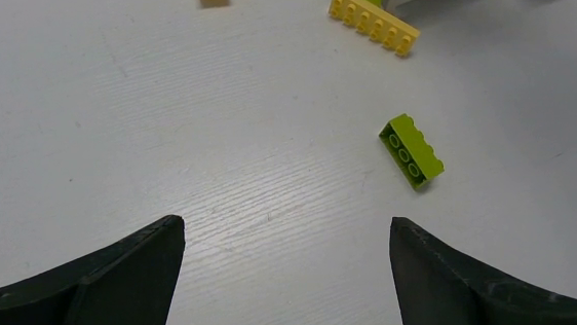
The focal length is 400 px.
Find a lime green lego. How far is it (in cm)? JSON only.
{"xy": [404, 140], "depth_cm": 35.9}
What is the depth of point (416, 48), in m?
0.431
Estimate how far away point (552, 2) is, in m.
0.477
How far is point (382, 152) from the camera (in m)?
0.388
